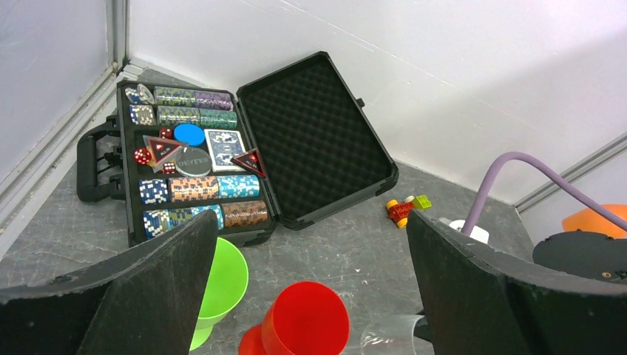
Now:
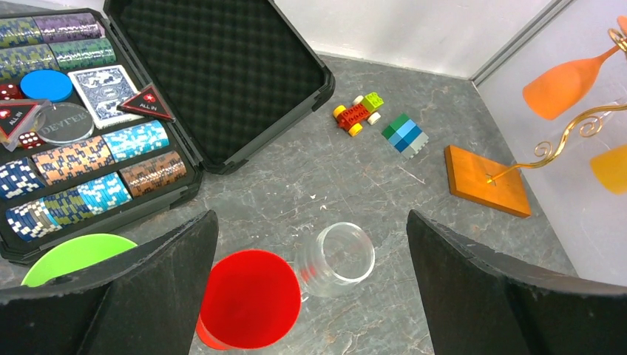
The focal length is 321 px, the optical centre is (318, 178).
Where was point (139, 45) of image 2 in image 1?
[253, 121]
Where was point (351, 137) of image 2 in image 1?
[398, 229]
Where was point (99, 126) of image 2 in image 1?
[214, 170]
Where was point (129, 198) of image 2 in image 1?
[221, 227]
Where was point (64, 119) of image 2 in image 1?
[194, 159]
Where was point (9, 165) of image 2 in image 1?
[154, 181]
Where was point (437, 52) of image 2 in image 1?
[484, 175]
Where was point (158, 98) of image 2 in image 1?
[259, 160]
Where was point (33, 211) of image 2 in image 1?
[160, 216]
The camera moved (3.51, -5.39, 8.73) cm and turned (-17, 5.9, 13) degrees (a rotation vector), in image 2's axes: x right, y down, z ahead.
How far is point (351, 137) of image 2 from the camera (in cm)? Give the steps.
Same point in image 1: (398, 229)
Lens distortion: small
Without the rotation = (398, 229) rotated by (17, -5.9, -13) degrees = (362, 118)
Shift in y = 118 − 137 = -19 px
Pixels from centre = 118 − 178 = -60 px
Depth = (focal length × move down − pixels from centre × move ahead) / shift = (321 × (-5.39) − (-60) × 8.73) / (-19) = (-1730.19 − (-523.8)) / (-19) = -1206.39 / (-19) = 63.5 cm
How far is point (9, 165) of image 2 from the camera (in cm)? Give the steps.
Same point in image 1: (154, 181)
Lens distortion: small
Without the rotation = (154, 181) rotated by (17, -5.9, -13) degrees = (99, 126)
Shift in x = 99 − 9 = 90 px
Pixels from centre = 99 − 318 = -219 px
Depth = (focal length × move right − pixels from centre × move ahead) / shift = (321 × 3.51 − (-219) × 8.73) / 90 = (1126.71 − (-1911.87)) / 90 = 3038.58 / 90 = 33.8 cm
